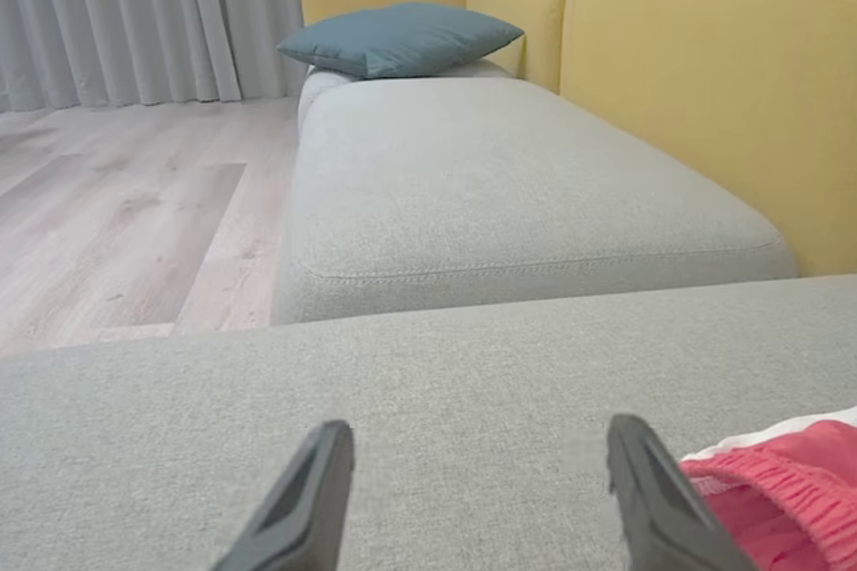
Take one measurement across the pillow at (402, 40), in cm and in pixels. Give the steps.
True size ≈ 61.5 cm
Edges: (285, 40), (514, 40)
Size in pixels = 514 − 285 = 229 px
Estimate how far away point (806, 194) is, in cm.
73.1
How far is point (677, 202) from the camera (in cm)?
72.6
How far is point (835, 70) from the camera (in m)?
0.67
